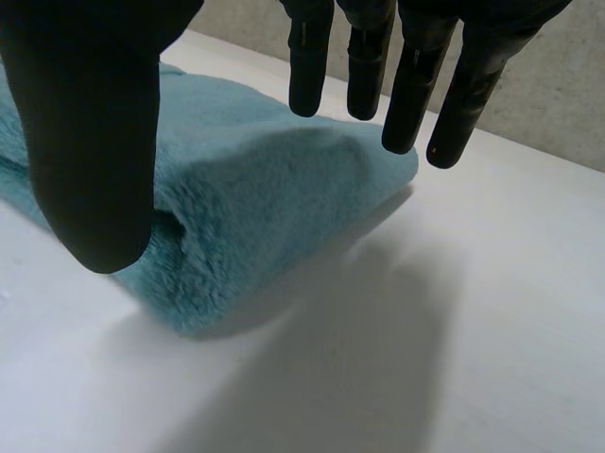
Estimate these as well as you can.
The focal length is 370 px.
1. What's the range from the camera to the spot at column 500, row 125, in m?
0.569 m
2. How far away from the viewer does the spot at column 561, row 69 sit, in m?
0.507 m
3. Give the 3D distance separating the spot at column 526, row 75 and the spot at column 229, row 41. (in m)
0.563 m
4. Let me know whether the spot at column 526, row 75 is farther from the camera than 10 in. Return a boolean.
true
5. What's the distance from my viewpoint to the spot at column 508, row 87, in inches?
21.5 in
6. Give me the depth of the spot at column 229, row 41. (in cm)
78.2 cm
